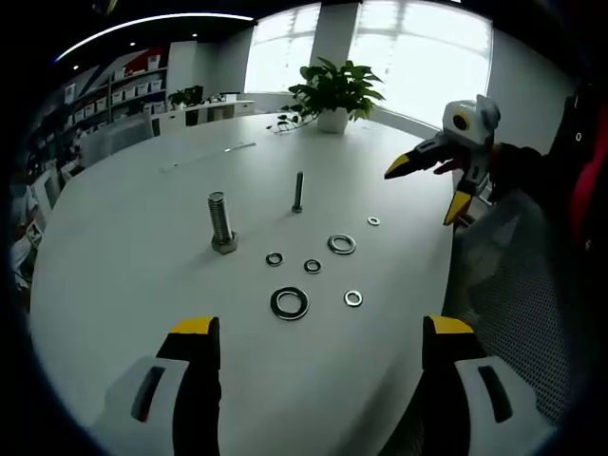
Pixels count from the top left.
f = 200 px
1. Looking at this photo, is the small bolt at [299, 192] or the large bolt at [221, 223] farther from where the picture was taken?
small bolt
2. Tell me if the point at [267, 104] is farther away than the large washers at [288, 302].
yes
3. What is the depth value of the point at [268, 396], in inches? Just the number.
4.2
